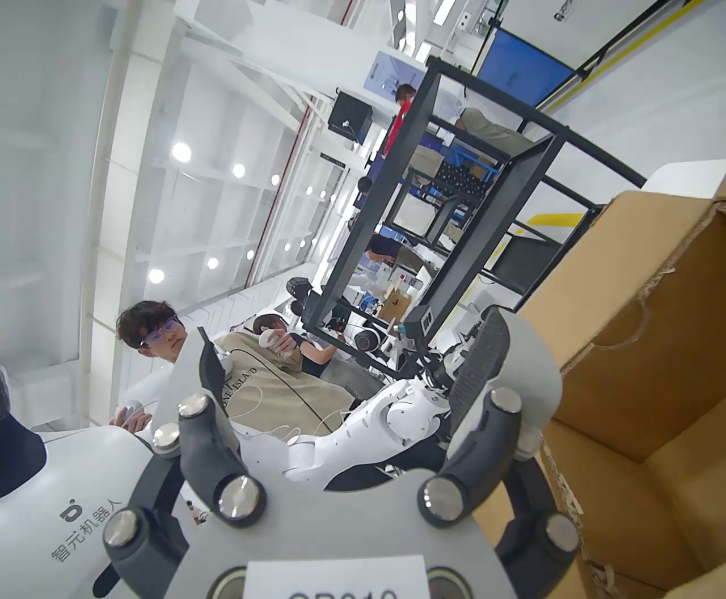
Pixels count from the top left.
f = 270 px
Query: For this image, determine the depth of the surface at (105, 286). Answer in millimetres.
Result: Relative to the camera, the surface at (105, 286) sits at a depth of 3426 mm.
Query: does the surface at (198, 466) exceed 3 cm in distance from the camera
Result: yes
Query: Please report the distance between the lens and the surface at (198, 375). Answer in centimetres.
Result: The surface at (198, 375) lies at roughly 9.0 cm from the camera.
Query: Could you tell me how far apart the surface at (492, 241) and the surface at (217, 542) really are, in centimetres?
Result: The 3D distance between the surface at (492, 241) and the surface at (217, 542) comes to 75.9 cm.
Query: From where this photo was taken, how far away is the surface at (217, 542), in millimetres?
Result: Seen from the camera, the surface at (217, 542) lies at a depth of 50 mm.
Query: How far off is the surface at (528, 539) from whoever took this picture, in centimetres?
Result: Seen from the camera, the surface at (528, 539) lies at a depth of 6.4 cm.
